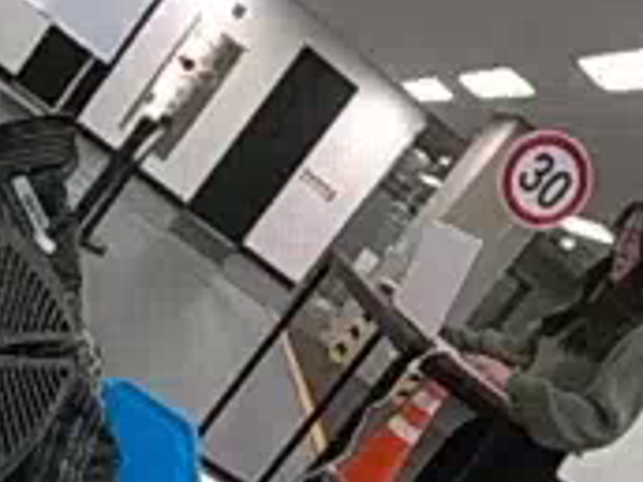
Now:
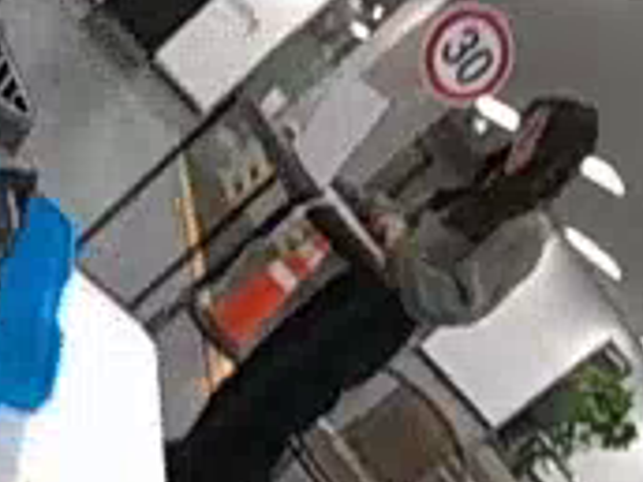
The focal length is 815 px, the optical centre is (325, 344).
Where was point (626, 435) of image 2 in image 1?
out of view
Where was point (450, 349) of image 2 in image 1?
[587, 471]
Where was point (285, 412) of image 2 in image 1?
out of view
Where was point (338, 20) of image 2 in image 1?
[408, 175]
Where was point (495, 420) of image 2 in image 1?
out of view
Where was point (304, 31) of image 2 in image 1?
[379, 192]
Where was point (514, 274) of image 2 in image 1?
out of view
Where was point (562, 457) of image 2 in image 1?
out of view
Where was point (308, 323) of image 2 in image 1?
[446, 478]
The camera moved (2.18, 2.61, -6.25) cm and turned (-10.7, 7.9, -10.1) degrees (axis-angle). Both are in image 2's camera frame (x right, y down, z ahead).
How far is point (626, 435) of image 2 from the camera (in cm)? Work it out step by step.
Match in image 1: out of view, so can't triangulate
Depth by eye ≈ 685.9 cm
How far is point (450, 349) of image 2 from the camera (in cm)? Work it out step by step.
Match in image 1: (587, 471)
Lens distortion: small
With the camera's turn undone = (587, 471) rotated by (10.7, -7.9, 10.1) degrees = (453, 349)
Parallax in x = 453 - 450 = 3 px, too small to triangulate
Depth by eye ≈ 664.4 cm
